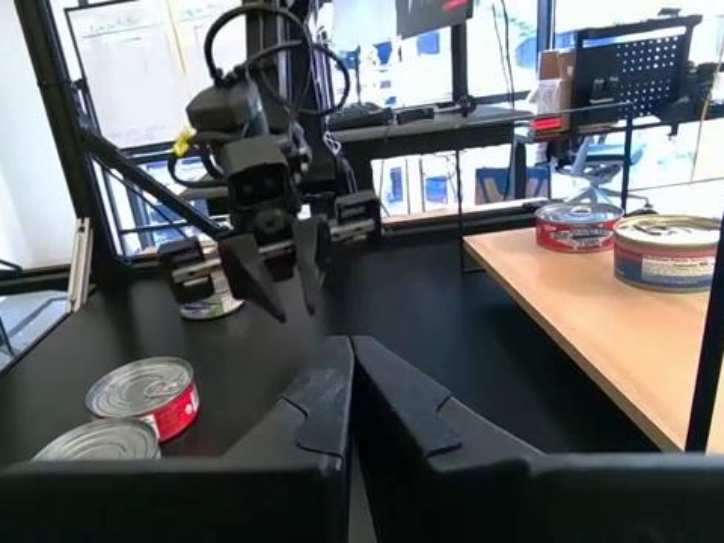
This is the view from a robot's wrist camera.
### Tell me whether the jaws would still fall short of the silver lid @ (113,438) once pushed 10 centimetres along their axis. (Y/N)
Y.

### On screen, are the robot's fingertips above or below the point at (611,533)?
In the image, the robot's fingertips are above the point at (611,533).

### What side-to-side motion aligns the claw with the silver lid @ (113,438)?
The lateral shift required before the jaws line up with the silver lid @ (113,438) is 5.8 inches to the left.

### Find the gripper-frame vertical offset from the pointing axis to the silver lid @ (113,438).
For the arm to point straight at the silver lid @ (113,438), its up/down shift in gripper coordinates is 6.8 inches down.

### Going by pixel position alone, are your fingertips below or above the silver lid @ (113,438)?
In the shot, the fingertips are above the silver lid @ (113,438).

